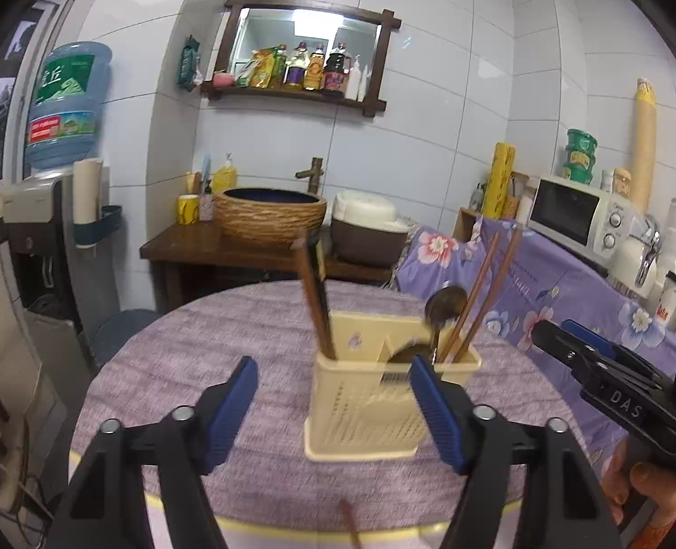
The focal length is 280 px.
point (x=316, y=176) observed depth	41.2 in
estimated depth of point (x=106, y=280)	27.5 in
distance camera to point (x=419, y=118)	42.1 in
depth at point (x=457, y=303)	9.6 in
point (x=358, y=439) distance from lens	9.3 in
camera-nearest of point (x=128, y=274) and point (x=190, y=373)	Point (x=190, y=373)
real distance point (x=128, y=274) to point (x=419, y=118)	53.1 in
